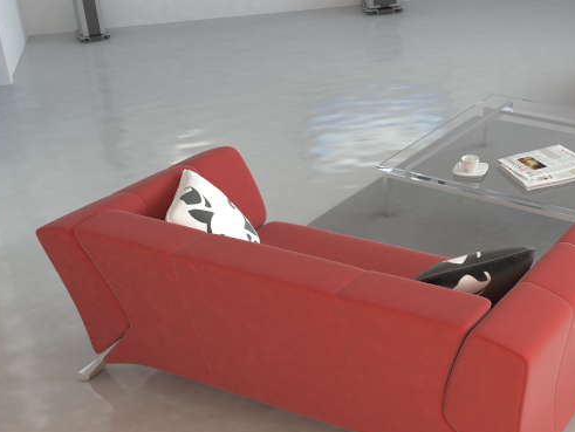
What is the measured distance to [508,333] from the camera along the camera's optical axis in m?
2.71

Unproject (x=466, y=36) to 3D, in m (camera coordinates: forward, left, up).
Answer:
(7.51, -1.30, 1.30)

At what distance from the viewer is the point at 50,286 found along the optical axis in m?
4.69

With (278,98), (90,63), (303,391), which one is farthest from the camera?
(90,63)

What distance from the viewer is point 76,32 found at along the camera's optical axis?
8.20 meters

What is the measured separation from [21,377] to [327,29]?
4.55 meters

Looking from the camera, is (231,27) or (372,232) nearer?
(372,232)

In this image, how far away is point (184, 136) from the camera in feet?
20.3

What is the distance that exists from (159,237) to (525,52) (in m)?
4.41

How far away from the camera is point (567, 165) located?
180 inches

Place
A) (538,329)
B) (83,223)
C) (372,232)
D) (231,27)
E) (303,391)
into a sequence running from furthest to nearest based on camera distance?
(231,27) → (372,232) → (83,223) → (303,391) → (538,329)

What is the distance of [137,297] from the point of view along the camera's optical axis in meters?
3.50

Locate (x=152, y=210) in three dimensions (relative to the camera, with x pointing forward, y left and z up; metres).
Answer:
(3.76, 0.47, 0.02)

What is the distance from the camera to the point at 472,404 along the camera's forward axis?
9.41ft

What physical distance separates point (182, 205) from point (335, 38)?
14.2 feet

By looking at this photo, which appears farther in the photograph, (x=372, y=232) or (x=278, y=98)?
(x=278, y=98)

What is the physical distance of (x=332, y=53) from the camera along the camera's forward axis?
7.39 meters

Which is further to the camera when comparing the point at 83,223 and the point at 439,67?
the point at 439,67

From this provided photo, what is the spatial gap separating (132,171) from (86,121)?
926 mm

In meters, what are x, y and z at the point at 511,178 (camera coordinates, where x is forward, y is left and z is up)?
(4.58, -1.00, 0.17)

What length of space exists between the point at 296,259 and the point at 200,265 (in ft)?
0.96

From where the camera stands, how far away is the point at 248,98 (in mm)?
6670

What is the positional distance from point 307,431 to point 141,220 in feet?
2.99
